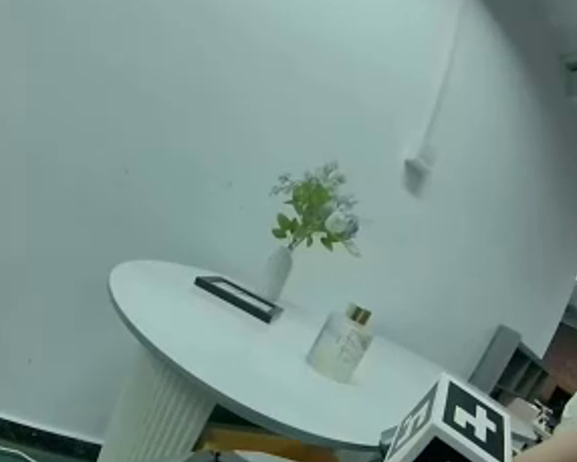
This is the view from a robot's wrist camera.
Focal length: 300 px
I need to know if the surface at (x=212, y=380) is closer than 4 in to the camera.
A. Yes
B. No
B
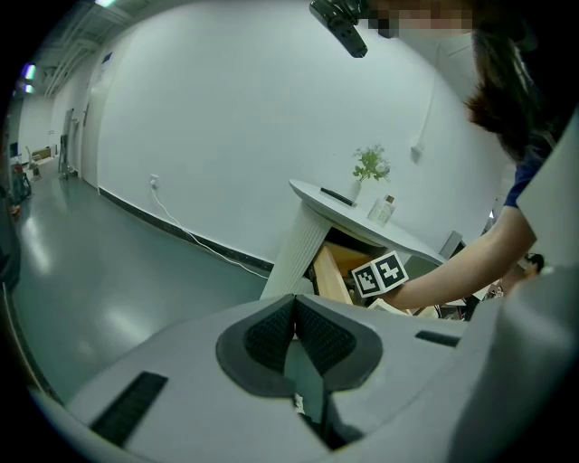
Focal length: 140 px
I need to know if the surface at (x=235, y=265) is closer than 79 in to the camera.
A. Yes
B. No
A
